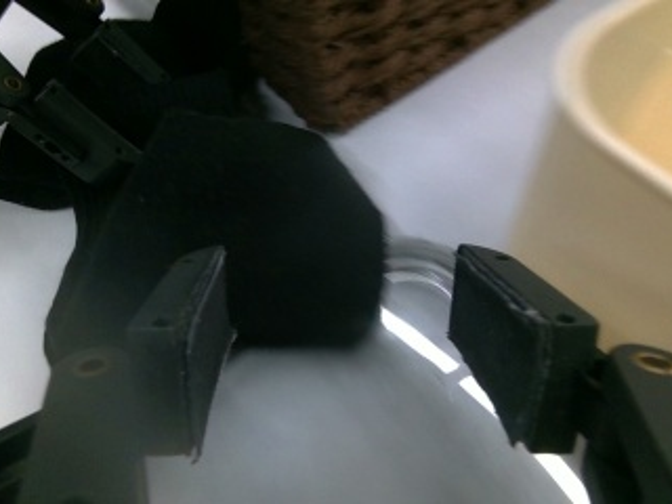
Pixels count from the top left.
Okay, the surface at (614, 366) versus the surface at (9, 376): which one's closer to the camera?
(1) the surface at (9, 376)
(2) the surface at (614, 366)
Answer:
(2)
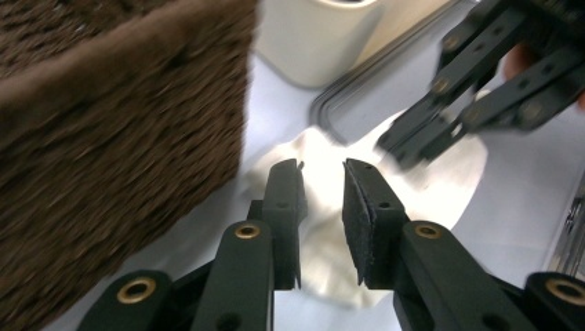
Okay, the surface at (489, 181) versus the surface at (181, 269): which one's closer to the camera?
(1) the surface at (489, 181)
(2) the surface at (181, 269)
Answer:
(2)
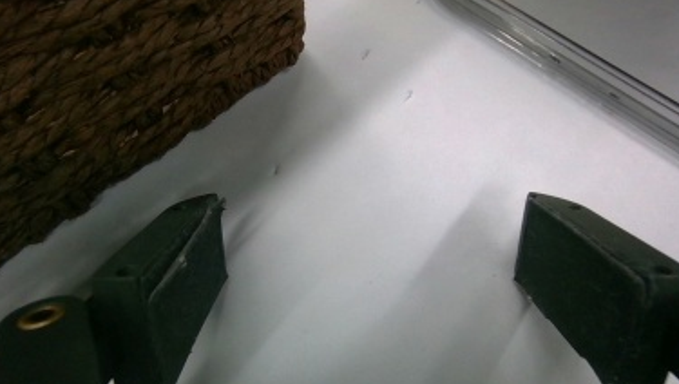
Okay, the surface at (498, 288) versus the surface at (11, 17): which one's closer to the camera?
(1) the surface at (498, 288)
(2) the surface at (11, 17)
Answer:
(2)
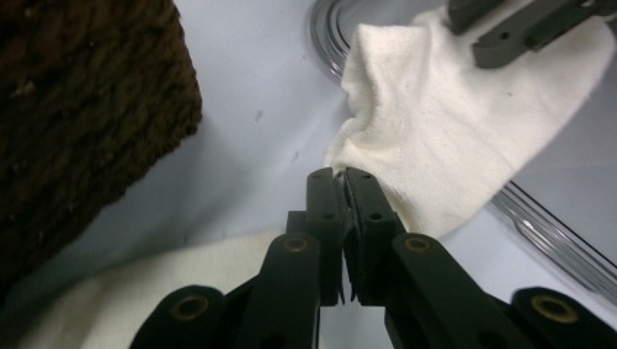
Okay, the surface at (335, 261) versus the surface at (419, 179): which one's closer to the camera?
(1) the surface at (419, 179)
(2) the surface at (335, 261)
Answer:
(2)
